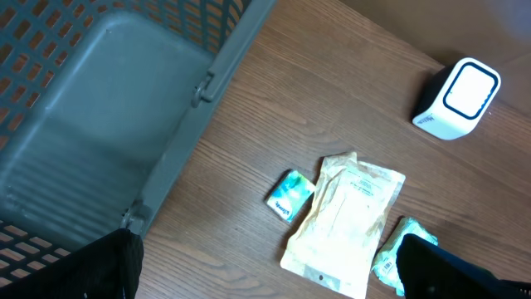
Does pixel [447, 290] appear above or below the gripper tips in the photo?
below
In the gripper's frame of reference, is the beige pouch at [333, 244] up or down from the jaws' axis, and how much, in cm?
25.7 down
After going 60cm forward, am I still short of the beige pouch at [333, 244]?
no
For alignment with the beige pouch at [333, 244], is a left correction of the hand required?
no
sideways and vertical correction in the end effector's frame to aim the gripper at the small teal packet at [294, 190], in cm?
4.5 right, 18.0 down
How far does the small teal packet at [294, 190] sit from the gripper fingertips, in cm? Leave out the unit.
34.9
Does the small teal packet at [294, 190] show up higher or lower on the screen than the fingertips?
higher
